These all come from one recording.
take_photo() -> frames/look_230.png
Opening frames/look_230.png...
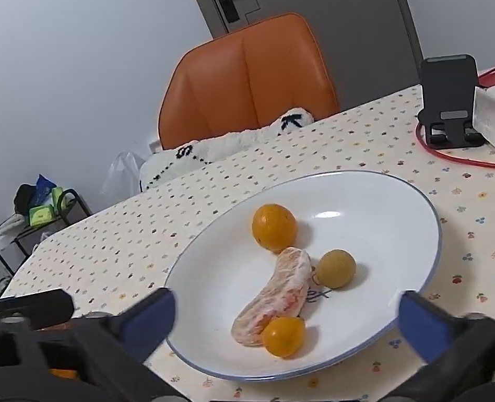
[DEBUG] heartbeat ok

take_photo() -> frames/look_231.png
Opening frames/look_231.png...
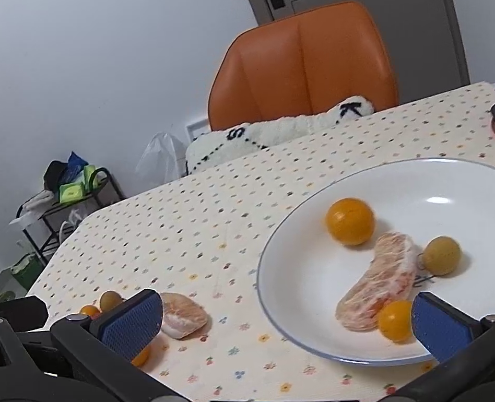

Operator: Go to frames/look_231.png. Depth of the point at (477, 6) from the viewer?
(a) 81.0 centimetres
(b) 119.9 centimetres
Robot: b
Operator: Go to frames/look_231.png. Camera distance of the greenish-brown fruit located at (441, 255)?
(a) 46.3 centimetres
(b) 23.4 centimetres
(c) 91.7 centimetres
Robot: b
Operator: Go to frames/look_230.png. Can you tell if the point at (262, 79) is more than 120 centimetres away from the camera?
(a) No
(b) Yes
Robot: a
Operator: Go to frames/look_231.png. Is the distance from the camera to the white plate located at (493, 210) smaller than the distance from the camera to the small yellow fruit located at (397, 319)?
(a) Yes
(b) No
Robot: b
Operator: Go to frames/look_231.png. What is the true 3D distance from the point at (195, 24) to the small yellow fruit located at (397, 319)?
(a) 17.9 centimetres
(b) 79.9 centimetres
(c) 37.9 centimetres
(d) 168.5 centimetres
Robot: d
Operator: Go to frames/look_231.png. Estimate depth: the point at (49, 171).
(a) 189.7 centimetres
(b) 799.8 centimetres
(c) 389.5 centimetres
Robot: a
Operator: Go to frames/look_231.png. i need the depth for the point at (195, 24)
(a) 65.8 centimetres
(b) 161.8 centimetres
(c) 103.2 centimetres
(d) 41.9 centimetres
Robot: b
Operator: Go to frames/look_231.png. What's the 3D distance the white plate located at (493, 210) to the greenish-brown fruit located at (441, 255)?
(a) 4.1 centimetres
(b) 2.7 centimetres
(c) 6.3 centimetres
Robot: c
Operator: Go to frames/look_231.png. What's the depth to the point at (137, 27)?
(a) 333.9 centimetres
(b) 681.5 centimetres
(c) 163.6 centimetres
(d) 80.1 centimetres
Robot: c
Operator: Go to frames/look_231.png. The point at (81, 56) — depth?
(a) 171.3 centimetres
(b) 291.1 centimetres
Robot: a
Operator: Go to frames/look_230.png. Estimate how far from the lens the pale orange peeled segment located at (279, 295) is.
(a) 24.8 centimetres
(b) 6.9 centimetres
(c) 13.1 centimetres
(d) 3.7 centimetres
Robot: a
